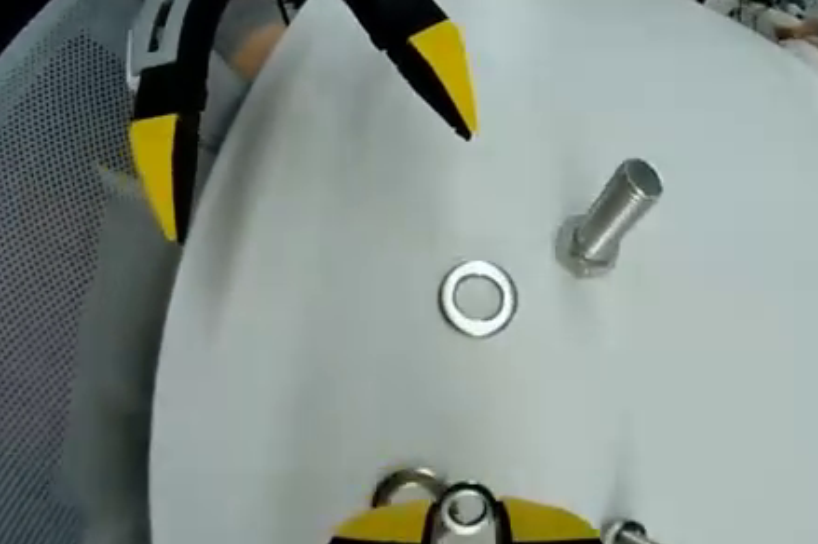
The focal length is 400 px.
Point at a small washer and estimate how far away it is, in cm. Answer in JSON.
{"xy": [476, 328], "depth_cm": 17.3}
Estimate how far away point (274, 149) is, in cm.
19.5
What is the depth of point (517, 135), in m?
0.20
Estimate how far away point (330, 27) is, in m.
0.23
